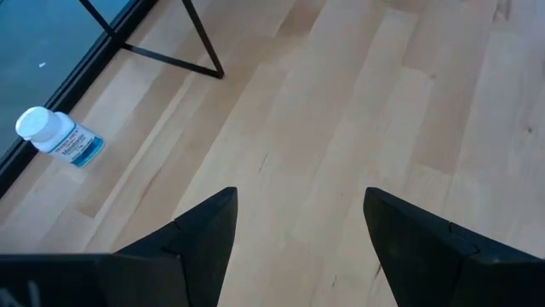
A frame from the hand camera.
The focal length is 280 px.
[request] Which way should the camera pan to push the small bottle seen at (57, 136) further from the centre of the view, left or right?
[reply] Right.
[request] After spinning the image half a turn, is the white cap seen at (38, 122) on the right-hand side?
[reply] Yes.
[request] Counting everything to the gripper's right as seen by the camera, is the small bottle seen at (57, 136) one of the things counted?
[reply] No.
